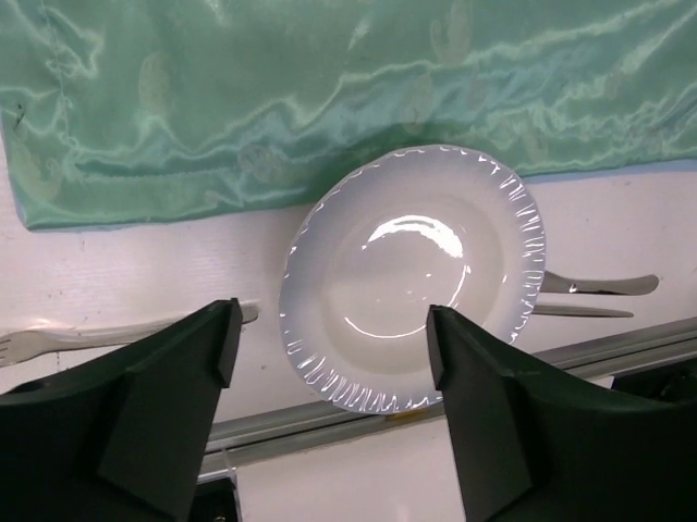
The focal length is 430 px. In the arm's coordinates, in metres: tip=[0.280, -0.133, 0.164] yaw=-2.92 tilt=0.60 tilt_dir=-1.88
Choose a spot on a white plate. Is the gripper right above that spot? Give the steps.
White plate: at (419, 256)
Where the gripper would land: (266, 210)
Offset right in the image: about 0.114 m
Offset up in the image: about -0.043 m
Image right, in the arm's axes = (cos(yaw), sin(yaw)) = (cos(-2.92), sin(-2.92)) = (-0.976, -0.220)
Image up, in the arm's axes = (-sin(yaw), cos(yaw)) = (0.220, -0.976)
Move = offset right * image right + offset up * image up = 0.114 * (-0.976, -0.220) + (-0.043) * (0.220, -0.976) = (-0.121, 0.017) m
Goal = tip + move = (0.280, -0.133) + (-0.121, 0.017) = (0.159, -0.116) m
Distance to move = sqrt((-0.121)^2 + 0.017^2) = 0.122 m
Lined up (within 0.02 m)? 0.122 >= 0.02, so no
